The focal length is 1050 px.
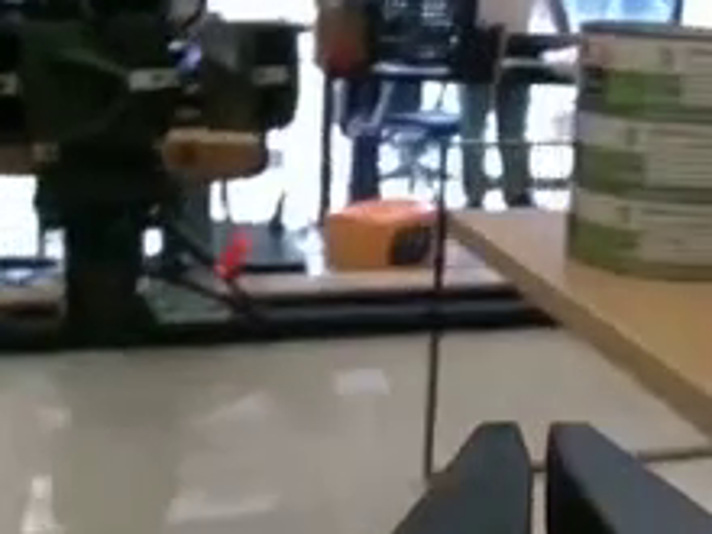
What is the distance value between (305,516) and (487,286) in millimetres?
410

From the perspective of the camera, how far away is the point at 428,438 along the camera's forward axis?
1.994ft

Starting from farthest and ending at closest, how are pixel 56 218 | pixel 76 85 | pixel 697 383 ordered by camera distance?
pixel 56 218
pixel 76 85
pixel 697 383

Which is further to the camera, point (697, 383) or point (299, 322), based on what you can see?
point (299, 322)

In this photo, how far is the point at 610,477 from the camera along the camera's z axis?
8.8cm

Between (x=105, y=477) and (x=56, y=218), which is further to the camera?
(x=56, y=218)

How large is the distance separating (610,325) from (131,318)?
48.5 cm

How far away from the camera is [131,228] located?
74.1cm

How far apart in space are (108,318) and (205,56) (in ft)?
0.828

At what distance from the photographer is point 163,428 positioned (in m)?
0.627

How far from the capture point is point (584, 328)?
0.362m

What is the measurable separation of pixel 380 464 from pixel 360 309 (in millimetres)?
249

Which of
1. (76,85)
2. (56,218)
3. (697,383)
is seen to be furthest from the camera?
(56,218)

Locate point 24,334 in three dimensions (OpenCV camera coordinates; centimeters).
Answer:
(-23.0, 4.8, 75.9)

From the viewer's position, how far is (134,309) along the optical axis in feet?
2.507

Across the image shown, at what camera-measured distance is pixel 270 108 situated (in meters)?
0.604

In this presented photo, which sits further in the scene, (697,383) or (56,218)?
(56,218)

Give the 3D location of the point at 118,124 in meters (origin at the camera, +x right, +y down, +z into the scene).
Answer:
(-0.124, -0.075, 0.572)

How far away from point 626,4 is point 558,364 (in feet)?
13.303

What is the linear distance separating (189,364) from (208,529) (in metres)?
0.246

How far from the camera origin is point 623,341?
336 millimetres

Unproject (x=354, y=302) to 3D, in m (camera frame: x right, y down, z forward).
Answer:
(0.001, 0.029, 0.852)

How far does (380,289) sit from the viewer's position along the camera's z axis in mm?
873
